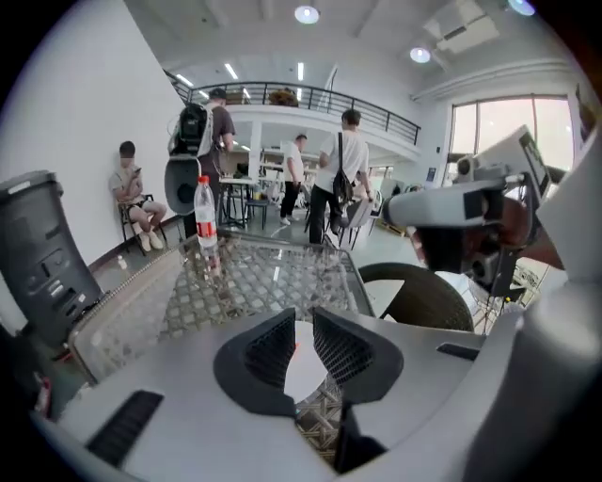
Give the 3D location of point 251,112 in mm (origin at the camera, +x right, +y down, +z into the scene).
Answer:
(-1357, -3464, 2953)

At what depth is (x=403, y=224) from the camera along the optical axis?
0.09 metres

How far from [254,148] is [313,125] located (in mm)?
1738

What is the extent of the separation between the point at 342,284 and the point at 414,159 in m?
5.82

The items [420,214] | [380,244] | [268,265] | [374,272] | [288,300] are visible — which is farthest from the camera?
[380,244]

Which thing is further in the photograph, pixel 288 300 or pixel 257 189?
pixel 257 189

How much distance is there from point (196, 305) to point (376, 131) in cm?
519.2

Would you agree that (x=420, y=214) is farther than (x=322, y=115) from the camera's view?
No

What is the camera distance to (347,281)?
0.41m

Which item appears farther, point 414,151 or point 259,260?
point 414,151

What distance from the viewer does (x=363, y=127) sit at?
327.6 centimetres

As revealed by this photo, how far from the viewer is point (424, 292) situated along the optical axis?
0.45 metres

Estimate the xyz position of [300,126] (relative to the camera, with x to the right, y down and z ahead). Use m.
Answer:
(-0.034, -3.142, 3.309)

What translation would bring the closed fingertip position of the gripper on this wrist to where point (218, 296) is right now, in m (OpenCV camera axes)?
(-0.201, 0.077, 0.180)

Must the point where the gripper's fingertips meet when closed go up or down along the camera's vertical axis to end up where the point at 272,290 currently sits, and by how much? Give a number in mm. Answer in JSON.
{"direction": "down", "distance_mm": 74}

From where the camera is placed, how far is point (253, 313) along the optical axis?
0.27 m

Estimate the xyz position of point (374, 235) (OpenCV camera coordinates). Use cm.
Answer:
(167.3, -10.1, 304.1)

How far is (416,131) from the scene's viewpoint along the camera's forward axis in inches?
135.38

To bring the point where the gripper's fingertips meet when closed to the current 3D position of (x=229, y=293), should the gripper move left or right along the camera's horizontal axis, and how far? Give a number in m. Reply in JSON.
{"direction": "left", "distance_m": 0.181}

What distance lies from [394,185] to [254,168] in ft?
16.13

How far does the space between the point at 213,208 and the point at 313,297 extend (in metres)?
0.41

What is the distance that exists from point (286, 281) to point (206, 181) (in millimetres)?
385

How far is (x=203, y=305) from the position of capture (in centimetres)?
25.7

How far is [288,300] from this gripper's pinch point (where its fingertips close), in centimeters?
23.3

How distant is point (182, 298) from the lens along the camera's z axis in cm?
25.1

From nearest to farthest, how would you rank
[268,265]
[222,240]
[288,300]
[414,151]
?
1. [288,300]
2. [268,265]
3. [222,240]
4. [414,151]

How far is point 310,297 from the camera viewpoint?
13.30 inches
